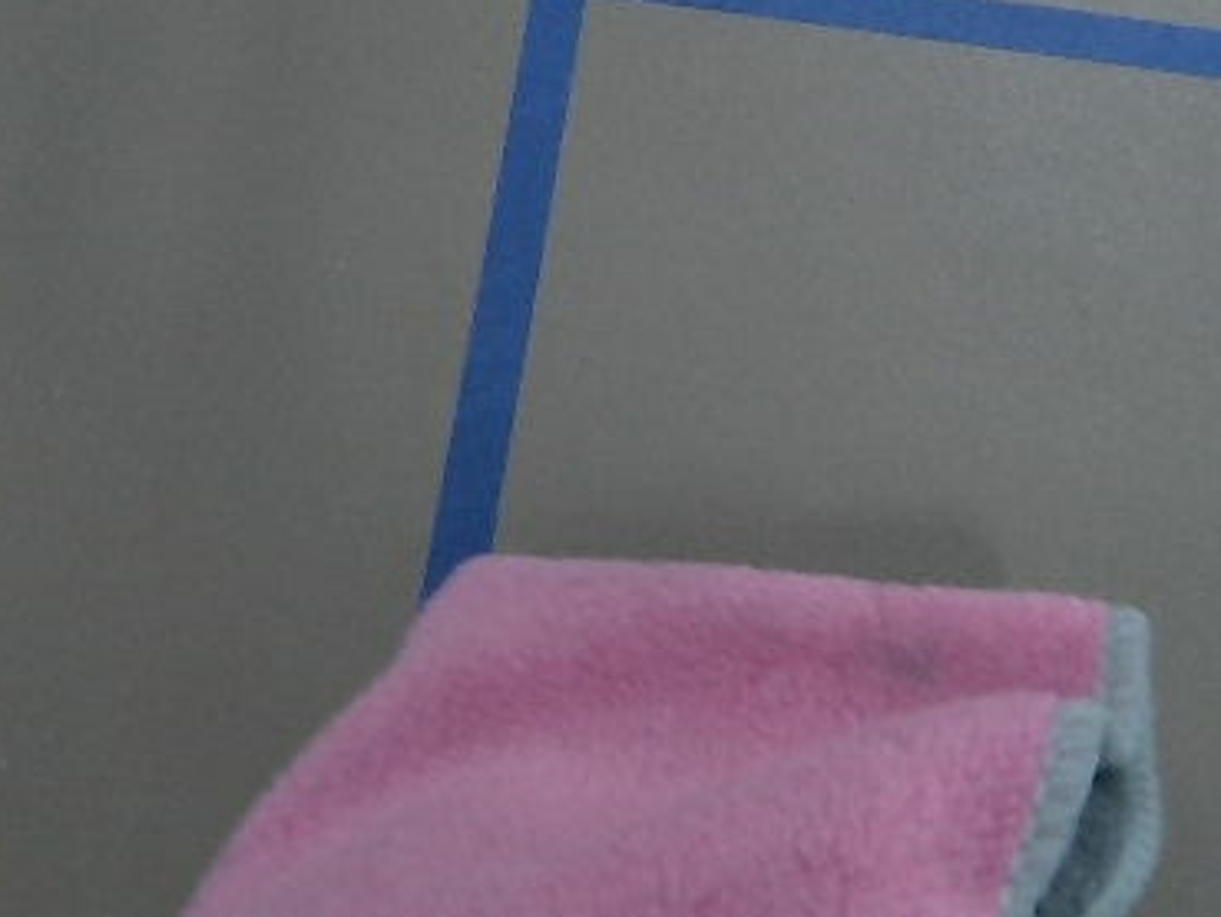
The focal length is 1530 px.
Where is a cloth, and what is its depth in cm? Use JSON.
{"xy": [653, 825], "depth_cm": 16.7}
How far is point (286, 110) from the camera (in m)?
0.268
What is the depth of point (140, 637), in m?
0.240
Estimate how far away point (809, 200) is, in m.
0.269
